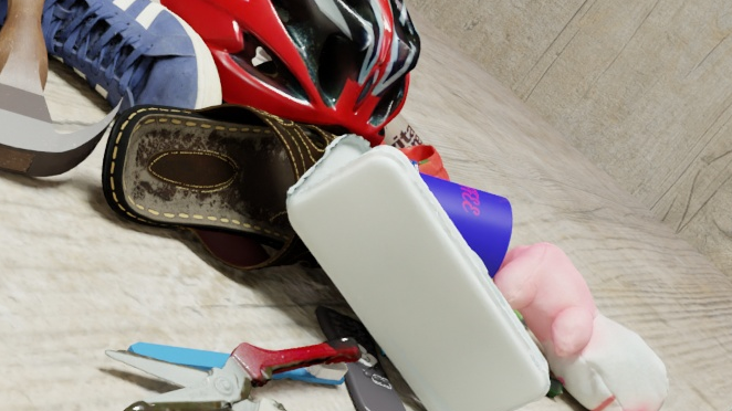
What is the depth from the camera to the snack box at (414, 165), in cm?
77.5
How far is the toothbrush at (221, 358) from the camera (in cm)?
59.1
